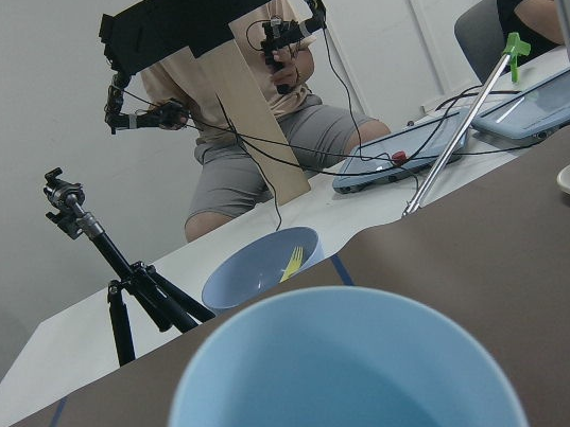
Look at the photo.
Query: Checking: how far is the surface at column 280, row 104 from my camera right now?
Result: Estimated at 158.2 centimeters.
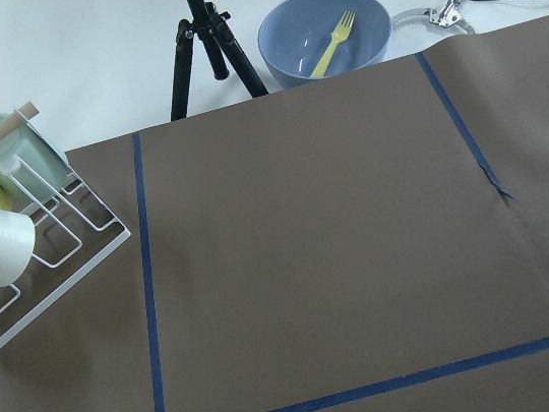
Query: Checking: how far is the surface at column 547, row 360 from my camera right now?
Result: Estimated at 42.6 centimeters.
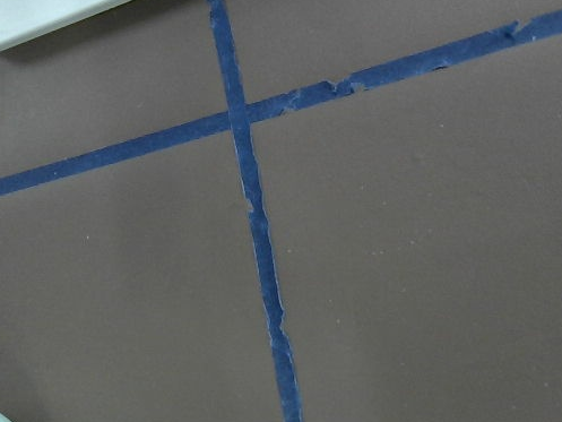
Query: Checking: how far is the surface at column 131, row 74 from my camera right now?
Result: Estimated at 28.5 centimeters.
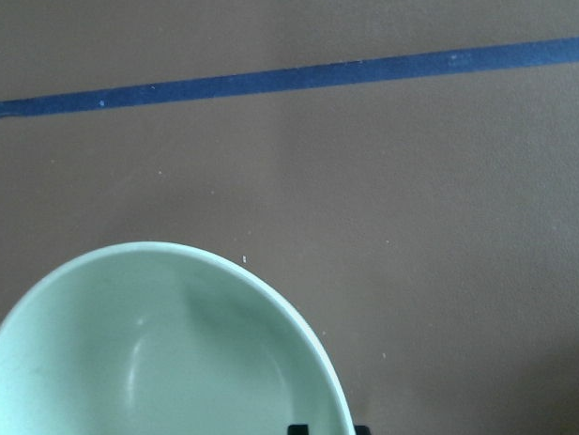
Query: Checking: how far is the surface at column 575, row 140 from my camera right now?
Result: Estimated at 16.7 centimeters.
